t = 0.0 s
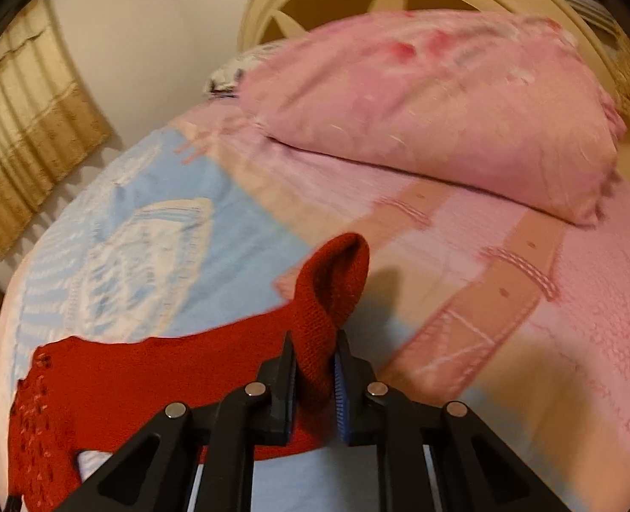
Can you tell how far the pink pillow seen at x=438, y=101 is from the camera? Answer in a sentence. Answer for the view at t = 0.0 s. The camera sees the pink pillow seen at x=438, y=101 at a depth of 19.7 cm.
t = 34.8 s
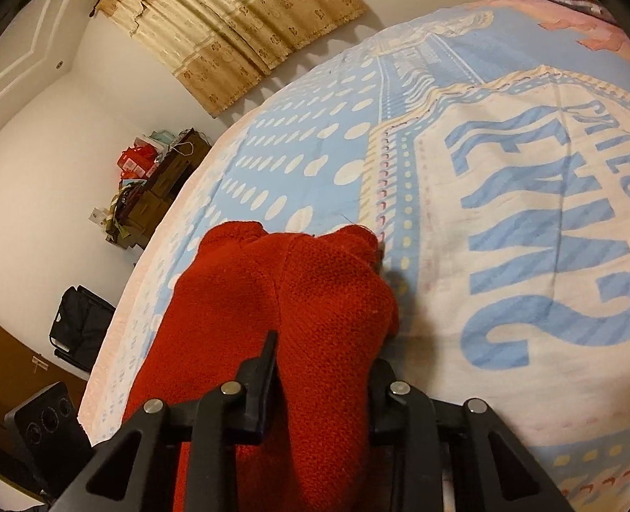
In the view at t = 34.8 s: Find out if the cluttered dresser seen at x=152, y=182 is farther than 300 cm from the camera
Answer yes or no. no
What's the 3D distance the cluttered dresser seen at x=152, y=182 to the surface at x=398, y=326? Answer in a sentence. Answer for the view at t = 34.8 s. Taking depth into account, the cluttered dresser seen at x=152, y=182 and the surface at x=398, y=326 are 219.4 cm apart.
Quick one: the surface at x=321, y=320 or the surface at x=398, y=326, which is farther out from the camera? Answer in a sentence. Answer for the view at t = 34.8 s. Given the surface at x=398, y=326 and the surface at x=321, y=320, the farther one from the lens is the surface at x=398, y=326.
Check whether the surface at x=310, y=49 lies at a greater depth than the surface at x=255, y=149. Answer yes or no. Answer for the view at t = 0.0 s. no
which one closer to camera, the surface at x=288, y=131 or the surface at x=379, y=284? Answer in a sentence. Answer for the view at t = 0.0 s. Between the surface at x=288, y=131 and the surface at x=379, y=284, the one more in the foreground is the surface at x=379, y=284.
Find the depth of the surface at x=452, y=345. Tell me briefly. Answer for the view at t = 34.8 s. The surface at x=452, y=345 sits 9.7 cm from the camera.
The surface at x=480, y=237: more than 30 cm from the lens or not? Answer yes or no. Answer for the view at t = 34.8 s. no
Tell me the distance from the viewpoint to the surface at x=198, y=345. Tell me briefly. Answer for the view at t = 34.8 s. The depth at the surface at x=198, y=345 is 13.5 cm.
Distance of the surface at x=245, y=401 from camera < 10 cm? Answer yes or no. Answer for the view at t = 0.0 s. yes
